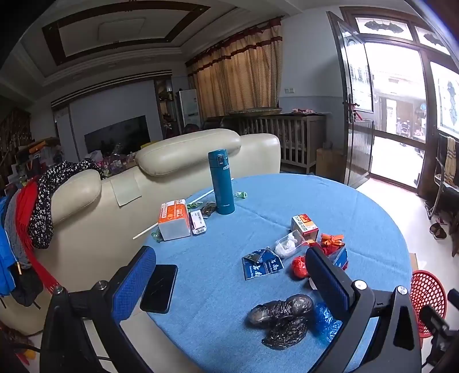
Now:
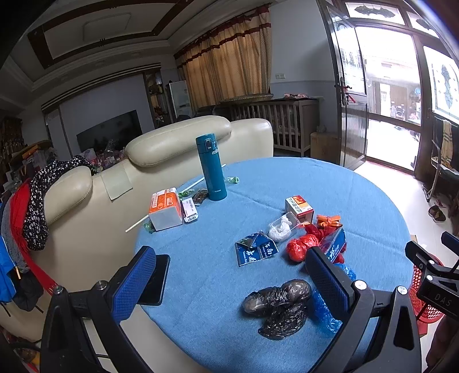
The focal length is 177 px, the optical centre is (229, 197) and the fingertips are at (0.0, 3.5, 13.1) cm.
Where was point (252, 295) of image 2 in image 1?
[258, 307]
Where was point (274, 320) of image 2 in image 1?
[278, 331]
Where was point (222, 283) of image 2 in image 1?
[228, 295]
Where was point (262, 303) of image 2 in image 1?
[268, 315]
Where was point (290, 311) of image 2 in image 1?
[293, 323]
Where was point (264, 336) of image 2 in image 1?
[267, 346]
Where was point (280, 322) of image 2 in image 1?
[283, 333]
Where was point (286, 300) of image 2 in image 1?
[289, 313]
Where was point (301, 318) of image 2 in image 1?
[303, 330]
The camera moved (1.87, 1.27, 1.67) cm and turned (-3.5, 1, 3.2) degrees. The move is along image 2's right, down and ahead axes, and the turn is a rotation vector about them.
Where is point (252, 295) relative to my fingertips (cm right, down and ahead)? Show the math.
Same point in image 1: (258, 307)
Lens distortion: too large to triangulate
Depth: about 26.1 cm
Right of the camera: about 3.9 cm
Down from the camera: about 16.4 cm
From the fingertips = (right, down, depth) - fingertips = (3.9, 16.4, 26.1) - (0.0, 3.5, 13.1) = (3.9, 12.9, 13.0) cm
If I closed now, would that point be between the fingertips? no
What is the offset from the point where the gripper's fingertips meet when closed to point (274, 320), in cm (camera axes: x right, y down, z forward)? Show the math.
Same point in image 1: (278, 331)
Lens distortion: too large to triangulate
Depth: about 21.8 cm
Right of the camera: about 7.1 cm
Down from the camera: about 19.0 cm
From the fingertips = (right, down, depth) - fingertips = (7.1, 19.0, 21.8) - (0.0, 3.5, 13.1) = (7.1, 15.5, 8.7) cm
If I closed now, would that point be between the fingertips? no
